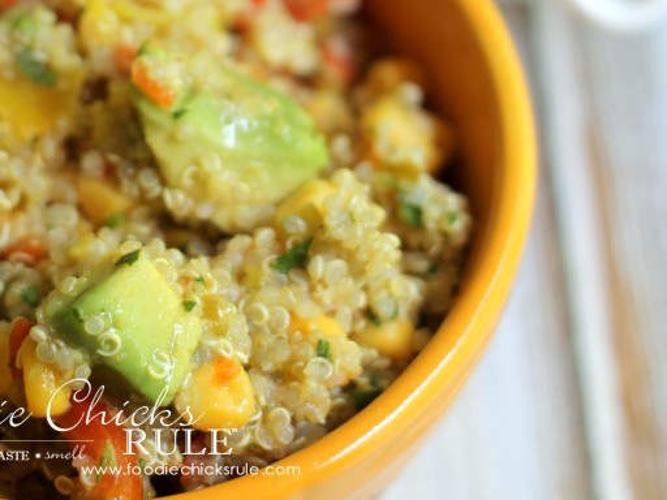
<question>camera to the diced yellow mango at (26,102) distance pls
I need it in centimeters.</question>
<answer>About 25.1 cm</answer>
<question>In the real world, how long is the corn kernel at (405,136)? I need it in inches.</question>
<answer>About 0.5 in</answer>
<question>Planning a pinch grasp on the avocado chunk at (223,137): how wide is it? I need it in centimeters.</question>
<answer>About 2.0 cm</answer>
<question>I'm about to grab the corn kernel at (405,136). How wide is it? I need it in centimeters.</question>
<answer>About 0.9 cm</answer>
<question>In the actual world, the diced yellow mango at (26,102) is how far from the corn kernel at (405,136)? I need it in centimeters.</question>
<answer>About 5.3 cm</answer>
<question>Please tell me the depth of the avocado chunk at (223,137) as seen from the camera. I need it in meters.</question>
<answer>About 0.242 m</answer>
